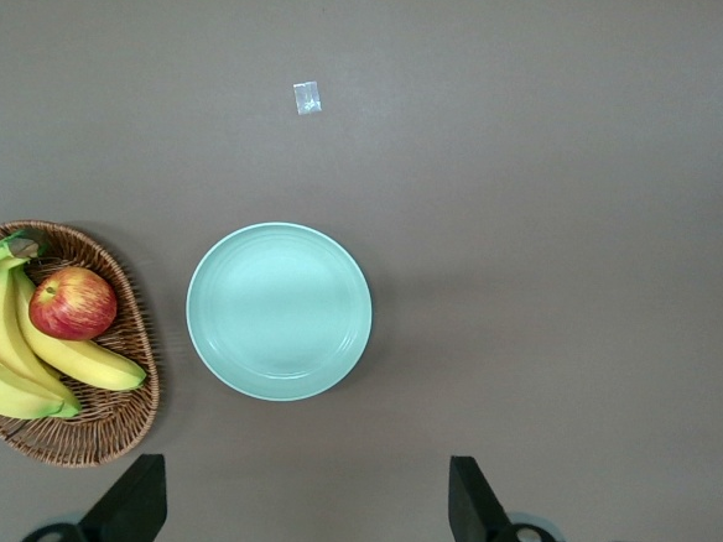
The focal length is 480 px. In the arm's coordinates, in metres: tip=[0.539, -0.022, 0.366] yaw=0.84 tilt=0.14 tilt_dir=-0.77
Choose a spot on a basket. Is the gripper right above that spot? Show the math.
Basket: pixel (126, 405)
Going straight down, the gripper lands at: (331, 267)
Gap right in the image ≈ -0.236 m
Gap up in the image ≈ -0.152 m
Image right, in the arm's axes = (cos(yaw), sin(yaw)) = (cos(0.84), sin(0.84)) = (0.667, 0.745)
Image up, in the arm's axes = (-sin(yaw), cos(yaw)) = (-0.745, 0.667)
Move = gap right × image right + gap up × image up = -0.236 × (0.667, 0.745) + (-0.152) × (-0.745, 0.667) = (-0.044, -0.277) m
Target = tip + move = (0.539, -0.022) + (-0.044, -0.277) = (0.495, -0.299) m
Length of the move = √((-0.044)² + (-0.277)²) = 0.280 m
Lined up (within 0.02 m)? 0.280 ≥ 0.02, so no
